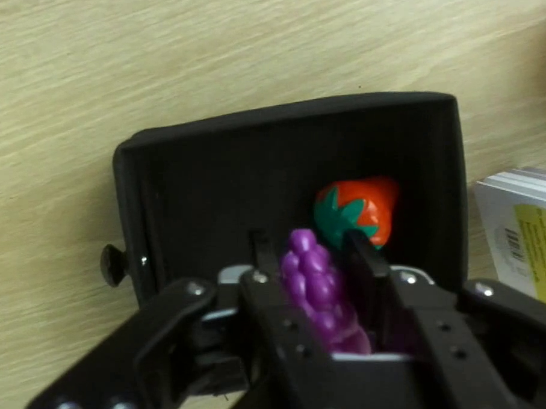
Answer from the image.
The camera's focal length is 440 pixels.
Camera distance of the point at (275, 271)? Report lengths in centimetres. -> The depth is 13.4 centimetres.
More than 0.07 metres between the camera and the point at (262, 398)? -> yes
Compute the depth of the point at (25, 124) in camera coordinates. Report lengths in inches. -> 9.8 inches from the camera.
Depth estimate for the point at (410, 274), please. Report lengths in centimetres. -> Depth: 13.4 centimetres.
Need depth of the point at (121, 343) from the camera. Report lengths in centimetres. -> 9.5 centimetres, roughly.
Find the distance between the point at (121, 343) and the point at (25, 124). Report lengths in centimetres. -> Estimated: 20.6 centimetres.
